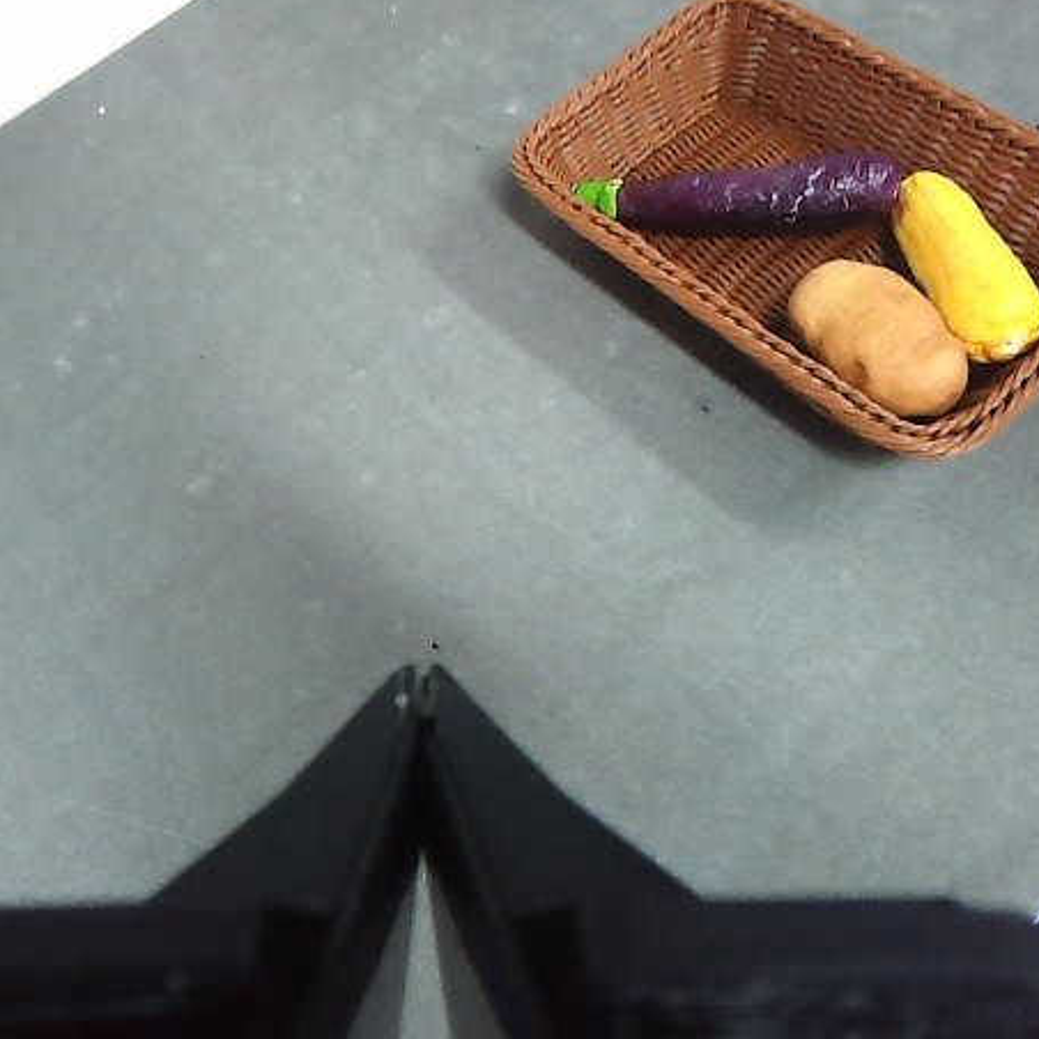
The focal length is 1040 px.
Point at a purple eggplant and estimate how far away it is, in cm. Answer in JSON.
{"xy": [748, 191], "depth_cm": 54.8}
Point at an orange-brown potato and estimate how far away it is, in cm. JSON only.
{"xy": [876, 334], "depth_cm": 47.7}
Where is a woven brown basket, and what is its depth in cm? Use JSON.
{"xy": [716, 77], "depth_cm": 64.1}
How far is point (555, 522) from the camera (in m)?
0.532
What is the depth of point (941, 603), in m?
0.481
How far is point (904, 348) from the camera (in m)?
0.470
